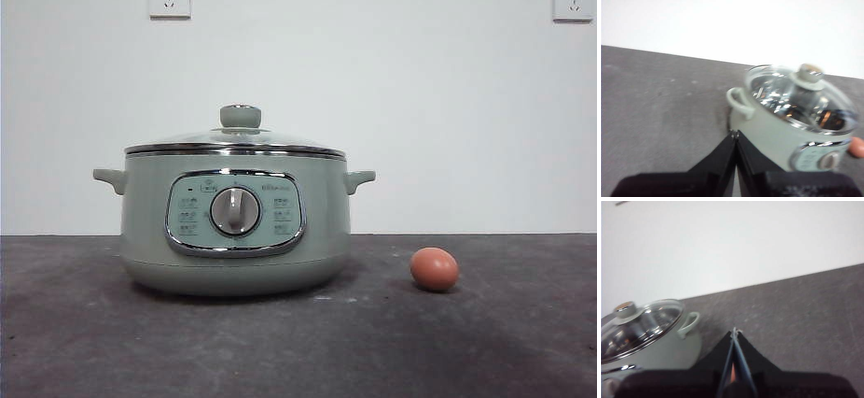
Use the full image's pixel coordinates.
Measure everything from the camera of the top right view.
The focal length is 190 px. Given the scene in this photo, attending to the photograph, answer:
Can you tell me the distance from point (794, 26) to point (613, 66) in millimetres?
671

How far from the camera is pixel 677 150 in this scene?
0.365 metres

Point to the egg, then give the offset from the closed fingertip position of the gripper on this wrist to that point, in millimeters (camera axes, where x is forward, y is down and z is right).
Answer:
(857, 147), offset (330, 94, 302)

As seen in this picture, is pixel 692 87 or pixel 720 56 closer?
pixel 692 87

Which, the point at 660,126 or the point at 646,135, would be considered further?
the point at 660,126

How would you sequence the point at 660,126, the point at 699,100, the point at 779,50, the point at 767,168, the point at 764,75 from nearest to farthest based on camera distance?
1. the point at 767,168
2. the point at 660,126
3. the point at 764,75
4. the point at 699,100
5. the point at 779,50

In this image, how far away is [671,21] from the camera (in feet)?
2.169

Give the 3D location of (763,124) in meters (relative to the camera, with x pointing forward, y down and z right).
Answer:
(0.321, 0.045, 0.049)

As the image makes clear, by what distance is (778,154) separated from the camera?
32.4 centimetres

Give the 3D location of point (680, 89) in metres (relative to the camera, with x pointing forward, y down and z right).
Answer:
(0.542, -0.026, -0.158)

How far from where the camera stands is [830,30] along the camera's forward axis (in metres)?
0.809

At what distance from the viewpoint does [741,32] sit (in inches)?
29.01

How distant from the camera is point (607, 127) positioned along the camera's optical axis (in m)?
0.371

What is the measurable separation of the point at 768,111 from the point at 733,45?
20.27 inches

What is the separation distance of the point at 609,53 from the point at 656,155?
0.457 metres

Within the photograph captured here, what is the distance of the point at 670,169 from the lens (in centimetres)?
32.9

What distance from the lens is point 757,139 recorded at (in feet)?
1.115

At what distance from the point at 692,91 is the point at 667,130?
0.173 meters

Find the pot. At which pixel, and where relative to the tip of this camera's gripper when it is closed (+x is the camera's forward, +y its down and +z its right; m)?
(773, 135), offset (0.183, 0.036, 0.065)

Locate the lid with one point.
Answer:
[782, 96]
